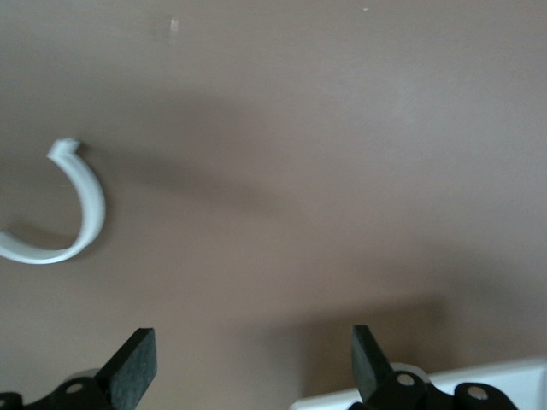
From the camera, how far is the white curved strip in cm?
I'd estimate 42.4 cm.
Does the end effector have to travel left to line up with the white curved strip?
Yes.
